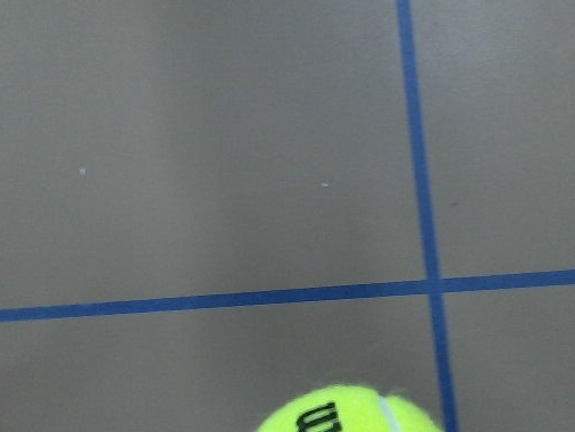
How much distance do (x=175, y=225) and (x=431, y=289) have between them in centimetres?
18.7

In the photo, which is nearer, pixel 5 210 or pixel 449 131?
pixel 449 131

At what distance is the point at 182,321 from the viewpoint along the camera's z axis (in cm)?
38.0

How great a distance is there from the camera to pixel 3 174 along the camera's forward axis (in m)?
0.412

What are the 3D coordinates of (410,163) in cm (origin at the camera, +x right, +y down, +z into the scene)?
(8.5, -3.6, 36.3)

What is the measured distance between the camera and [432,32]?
36.7 centimetres

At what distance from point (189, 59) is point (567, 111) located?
267 mm

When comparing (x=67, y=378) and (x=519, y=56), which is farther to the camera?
(x=67, y=378)

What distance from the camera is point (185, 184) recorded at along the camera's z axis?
38.7 cm

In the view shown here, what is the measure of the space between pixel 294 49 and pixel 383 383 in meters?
0.243

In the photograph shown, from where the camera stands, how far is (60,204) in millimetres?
402

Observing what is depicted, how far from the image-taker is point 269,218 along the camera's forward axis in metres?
0.375

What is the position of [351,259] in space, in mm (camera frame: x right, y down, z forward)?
(45, 30, 364)

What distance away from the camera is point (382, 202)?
14.32 inches

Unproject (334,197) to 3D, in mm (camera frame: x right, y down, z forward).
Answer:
(33, -13, 369)

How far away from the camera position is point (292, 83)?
38.0 cm

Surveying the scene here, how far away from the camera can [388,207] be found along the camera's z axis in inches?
14.28

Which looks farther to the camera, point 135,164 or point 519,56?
point 135,164

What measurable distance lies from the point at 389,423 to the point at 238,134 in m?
0.292

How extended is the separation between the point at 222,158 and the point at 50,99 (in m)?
0.144

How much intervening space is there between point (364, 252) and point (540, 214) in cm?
12.0
